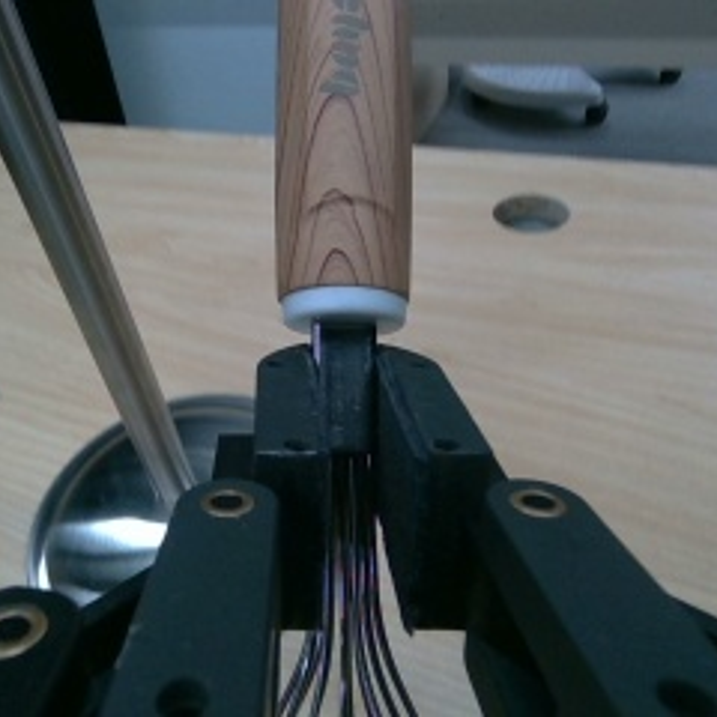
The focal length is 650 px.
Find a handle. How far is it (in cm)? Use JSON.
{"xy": [345, 115], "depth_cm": 10.5}
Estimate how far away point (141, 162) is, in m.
0.599
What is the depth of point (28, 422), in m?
0.360
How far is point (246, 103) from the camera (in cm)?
164.2
